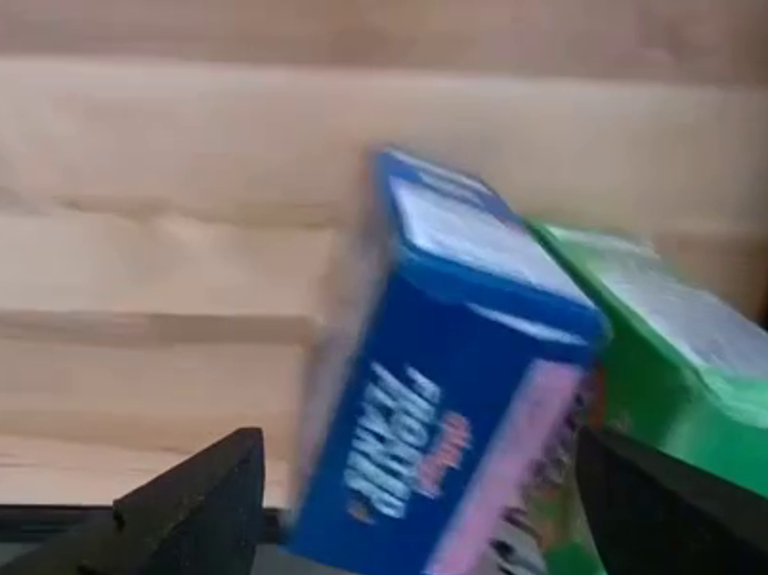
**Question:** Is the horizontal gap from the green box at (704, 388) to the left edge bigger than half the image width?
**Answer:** Yes

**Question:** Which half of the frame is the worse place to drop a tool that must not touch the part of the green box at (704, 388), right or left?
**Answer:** Right

